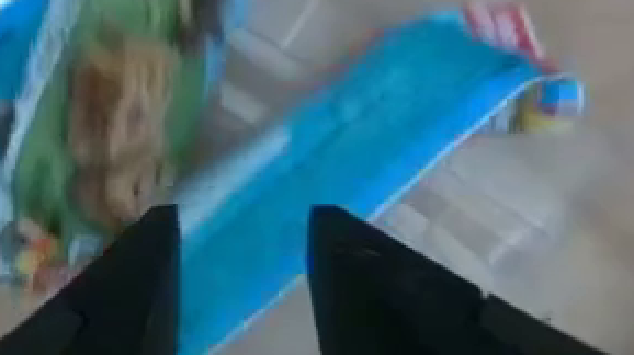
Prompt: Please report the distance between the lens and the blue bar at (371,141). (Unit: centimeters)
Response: 14.5 centimetres, roughly.

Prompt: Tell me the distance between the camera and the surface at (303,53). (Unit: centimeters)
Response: Close to 17.2 centimetres.

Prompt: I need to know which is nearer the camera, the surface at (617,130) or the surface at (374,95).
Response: The surface at (374,95) is the nearer one.

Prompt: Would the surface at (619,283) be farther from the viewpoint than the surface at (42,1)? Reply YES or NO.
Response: YES

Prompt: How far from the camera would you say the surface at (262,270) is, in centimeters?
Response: That's 13.6 centimetres.

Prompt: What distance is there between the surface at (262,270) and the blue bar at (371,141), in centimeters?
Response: Roughly 3.4 centimetres.

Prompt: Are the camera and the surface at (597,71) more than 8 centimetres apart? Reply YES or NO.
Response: YES

